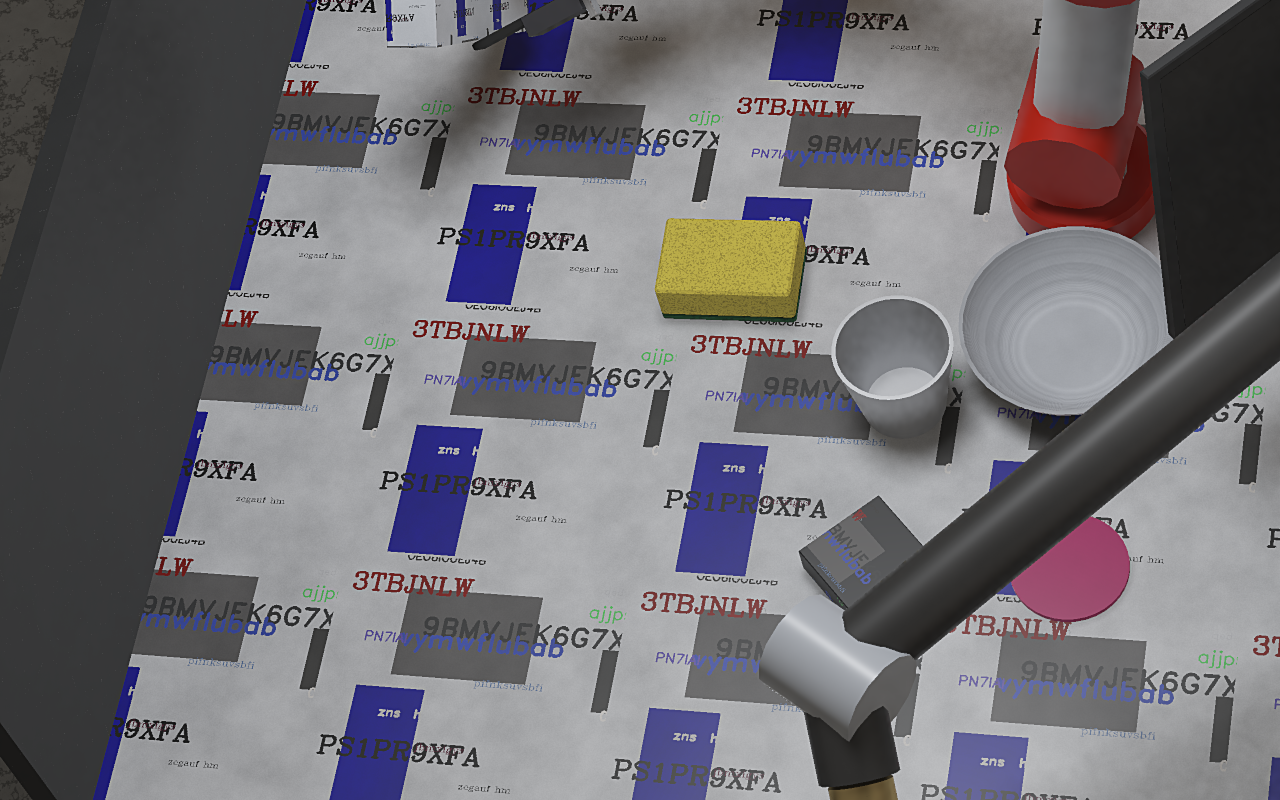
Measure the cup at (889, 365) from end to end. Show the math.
Real size ≈ 10.2 cm
Edge pixels: (882, 433), (898, 295)
Apparent size = √((898 − 882)² + (433 − 295)²) = 139 px
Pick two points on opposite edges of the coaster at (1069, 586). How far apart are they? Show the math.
Real size ≈ 8.2 cm
Edge pixels: (1037, 613), (1123, 542)
Apparent size = √((1123 − 1037)² + (613 − 542)²) = 112 px
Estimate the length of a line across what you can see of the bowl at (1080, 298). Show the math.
Real size ≈ 15.7 cm
Edge pixels: (982, 380), (1143, 247)
Apparent size = √((1143 − 982)² + (380 − 247)²) = 209 px
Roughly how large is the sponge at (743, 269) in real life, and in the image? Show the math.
Real size ≈ 11.0 cm
Edge pixels: (658, 267), (803, 272)
Apparent size = √((803 − 658)² + (272 − 267)²) = 145 px
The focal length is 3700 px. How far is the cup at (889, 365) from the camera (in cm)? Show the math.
Depth = focal length × real size ÷ apparent size = 3700 × 10.2 ÷ 139 = 271.5 cm
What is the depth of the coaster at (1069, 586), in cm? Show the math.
Depth = focal length × real size ÷ apparent size = 3700 × 8.2 ÷ 112 = 270.9 cm
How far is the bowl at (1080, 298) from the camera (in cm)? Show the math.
Depth = focal length × real size ÷ apparent size = 3700 × 15.7 ÷ 209 = 277.9 cm
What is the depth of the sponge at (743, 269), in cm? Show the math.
Depth = focal length × real size ÷ apparent size = 3700 × 11.0 ÷ 145 = 280.7 cm
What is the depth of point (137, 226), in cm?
271.1
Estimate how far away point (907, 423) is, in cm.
269.7
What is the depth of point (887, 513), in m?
2.665
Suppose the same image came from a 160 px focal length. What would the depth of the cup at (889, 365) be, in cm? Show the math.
Depth = focal length × real size ÷ apparent size = 160 × 10.2 ÷ 139 = 11.7 cm
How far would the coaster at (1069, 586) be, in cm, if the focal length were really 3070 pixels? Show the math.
Depth = focal length × real size ÷ apparent size = 3070 × 8.2 ÷ 112 = 224.8 cm
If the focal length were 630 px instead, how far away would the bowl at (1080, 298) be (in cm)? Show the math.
Depth = focal length × real size ÷ apparent size = 630 × 15.7 ÷ 209 = 47.3 cm
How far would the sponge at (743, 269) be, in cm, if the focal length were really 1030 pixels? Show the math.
Depth = focal length × real size ÷ apparent size = 1030 × 11.0 ÷ 145 = 78.1 cm
